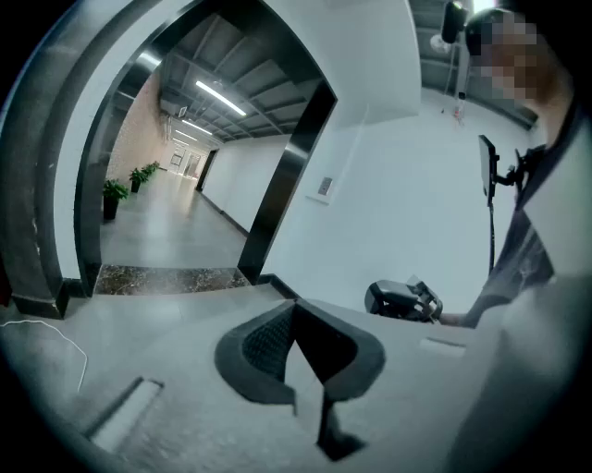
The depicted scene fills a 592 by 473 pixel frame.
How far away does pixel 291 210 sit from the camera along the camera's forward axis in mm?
1597

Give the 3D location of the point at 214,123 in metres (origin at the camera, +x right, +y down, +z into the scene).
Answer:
(-2.768, -3.780, 3.669)

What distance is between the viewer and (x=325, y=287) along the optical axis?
138.4 centimetres

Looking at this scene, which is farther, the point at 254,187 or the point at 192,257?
the point at 254,187

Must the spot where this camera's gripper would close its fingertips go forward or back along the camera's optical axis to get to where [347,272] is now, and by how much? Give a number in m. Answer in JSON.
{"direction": "forward", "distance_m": 1.175}

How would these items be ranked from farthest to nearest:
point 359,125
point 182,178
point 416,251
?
point 182,178
point 359,125
point 416,251

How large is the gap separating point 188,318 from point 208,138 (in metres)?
6.362

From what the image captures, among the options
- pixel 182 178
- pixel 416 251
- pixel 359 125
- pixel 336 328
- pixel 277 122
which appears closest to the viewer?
pixel 336 328

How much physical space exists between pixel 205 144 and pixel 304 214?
5.786 metres

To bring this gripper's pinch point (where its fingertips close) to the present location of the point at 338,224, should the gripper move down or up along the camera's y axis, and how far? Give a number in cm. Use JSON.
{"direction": "up", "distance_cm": 15.0}

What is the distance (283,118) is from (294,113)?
446mm

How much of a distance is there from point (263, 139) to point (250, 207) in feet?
6.862

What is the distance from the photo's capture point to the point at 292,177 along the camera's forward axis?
4.808 feet

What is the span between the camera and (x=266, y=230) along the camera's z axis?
1.567 m

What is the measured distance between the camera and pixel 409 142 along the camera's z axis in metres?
1.059

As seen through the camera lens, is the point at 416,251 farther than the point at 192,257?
No

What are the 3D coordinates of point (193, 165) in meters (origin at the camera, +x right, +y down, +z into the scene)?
(-4.090, -2.740, 4.628)

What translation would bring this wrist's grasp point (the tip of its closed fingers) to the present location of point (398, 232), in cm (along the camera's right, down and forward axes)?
(90.2, -6.3, 96.8)

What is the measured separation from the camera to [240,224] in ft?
11.209

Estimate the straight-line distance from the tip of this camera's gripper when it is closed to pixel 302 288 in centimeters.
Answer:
152.2

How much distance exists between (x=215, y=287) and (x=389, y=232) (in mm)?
1736

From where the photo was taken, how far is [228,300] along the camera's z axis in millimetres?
1167

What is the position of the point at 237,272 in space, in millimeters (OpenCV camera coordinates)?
(-739, 496, 1686)

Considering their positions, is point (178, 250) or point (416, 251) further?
point (178, 250)

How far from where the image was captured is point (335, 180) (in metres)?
1.477

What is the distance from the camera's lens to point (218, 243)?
2208 millimetres

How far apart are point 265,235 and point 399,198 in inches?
56.22
